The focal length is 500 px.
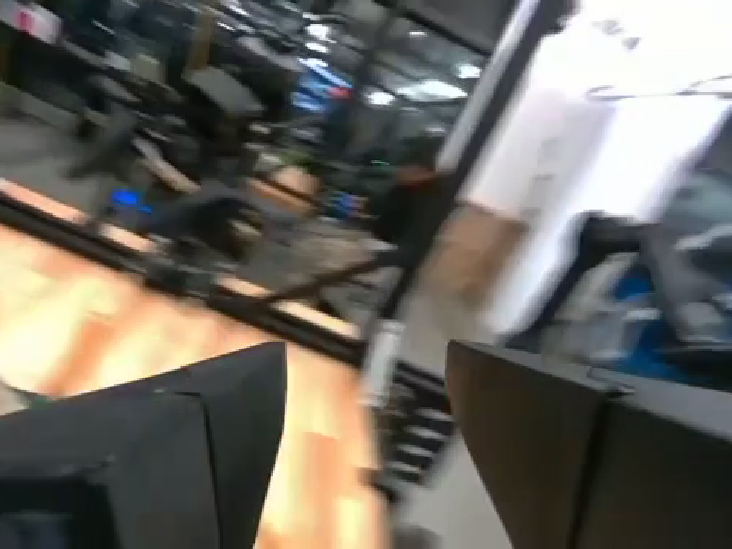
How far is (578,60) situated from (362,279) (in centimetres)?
426.4

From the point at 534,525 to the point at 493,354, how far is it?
2.8 cm

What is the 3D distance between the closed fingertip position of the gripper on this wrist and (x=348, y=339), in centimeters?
84.0

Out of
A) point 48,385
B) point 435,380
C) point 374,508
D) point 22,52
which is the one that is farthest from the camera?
point 22,52

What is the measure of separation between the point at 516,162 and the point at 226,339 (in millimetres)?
4142

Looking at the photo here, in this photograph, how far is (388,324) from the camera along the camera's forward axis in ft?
2.83

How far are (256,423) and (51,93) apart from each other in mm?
5045

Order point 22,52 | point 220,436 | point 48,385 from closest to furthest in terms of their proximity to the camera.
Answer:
point 220,436 < point 48,385 < point 22,52

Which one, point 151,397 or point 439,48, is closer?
point 151,397

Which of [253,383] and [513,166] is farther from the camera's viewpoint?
[513,166]

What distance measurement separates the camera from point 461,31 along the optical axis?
4.57 meters

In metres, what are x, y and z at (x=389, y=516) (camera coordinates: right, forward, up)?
(0.027, 0.591, -0.290)

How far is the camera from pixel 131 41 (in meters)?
4.04

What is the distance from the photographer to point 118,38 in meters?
4.01

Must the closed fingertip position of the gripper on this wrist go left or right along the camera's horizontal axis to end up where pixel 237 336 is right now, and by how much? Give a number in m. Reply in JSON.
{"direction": "left", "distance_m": 0.218}

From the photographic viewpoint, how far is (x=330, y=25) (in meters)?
4.30

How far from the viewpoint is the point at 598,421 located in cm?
6.3

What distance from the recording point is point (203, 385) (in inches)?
2.75

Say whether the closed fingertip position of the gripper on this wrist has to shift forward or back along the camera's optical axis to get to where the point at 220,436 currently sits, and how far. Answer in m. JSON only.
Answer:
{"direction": "back", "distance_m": 0.048}

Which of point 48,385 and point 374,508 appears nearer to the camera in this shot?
point 48,385

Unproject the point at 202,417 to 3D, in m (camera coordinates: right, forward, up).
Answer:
(-0.021, 0.062, -0.019)

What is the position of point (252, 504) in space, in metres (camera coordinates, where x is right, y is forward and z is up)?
(-0.017, 0.072, -0.034)

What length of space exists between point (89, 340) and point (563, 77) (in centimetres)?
458.6

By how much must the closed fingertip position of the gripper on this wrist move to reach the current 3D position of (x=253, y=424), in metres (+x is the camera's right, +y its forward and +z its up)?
(-0.017, -0.041, -0.001)

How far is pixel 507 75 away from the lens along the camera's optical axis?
73.2cm

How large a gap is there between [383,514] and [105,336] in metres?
0.42

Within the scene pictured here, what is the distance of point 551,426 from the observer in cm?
7.2
